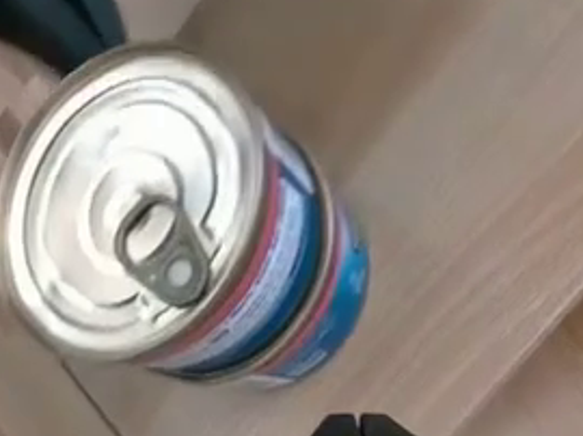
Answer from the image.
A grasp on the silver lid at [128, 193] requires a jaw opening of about 8.2 cm.
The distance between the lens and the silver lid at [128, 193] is 18.6 cm.
